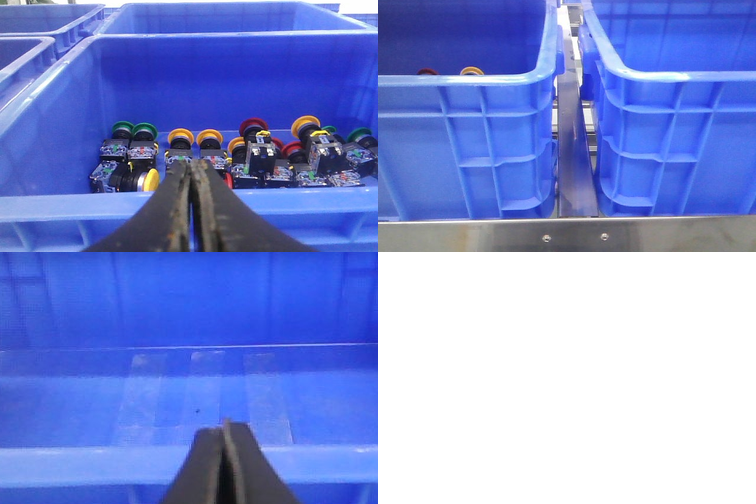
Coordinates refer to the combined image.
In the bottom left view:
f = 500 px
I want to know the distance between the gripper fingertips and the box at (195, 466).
2.5 cm, roughly.
